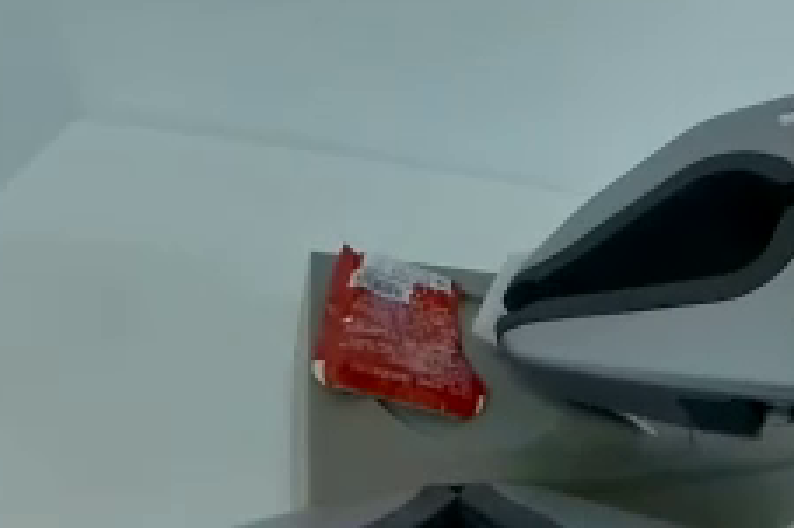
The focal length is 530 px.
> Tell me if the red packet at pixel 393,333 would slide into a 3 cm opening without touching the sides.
No.
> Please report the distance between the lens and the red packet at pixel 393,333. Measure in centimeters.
17.9
